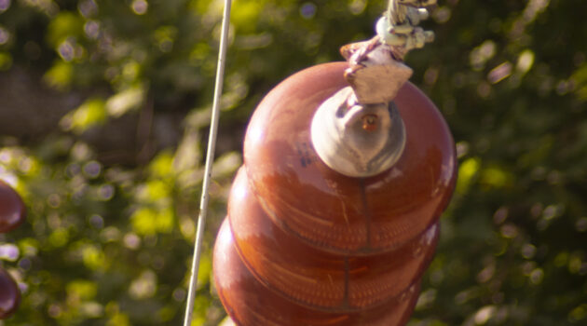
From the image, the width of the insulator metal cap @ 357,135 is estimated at 0.1 m.
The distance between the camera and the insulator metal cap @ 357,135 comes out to 1.2 m.
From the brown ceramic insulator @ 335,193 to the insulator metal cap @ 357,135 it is 0.1 m.
